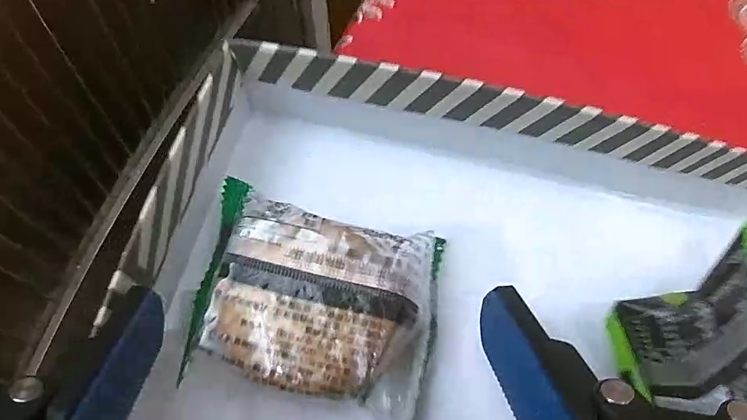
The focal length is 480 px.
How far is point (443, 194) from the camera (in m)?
0.153
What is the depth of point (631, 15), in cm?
20.0
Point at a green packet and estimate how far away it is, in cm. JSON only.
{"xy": [318, 306], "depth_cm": 11.9}
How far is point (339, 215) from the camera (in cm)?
15.3
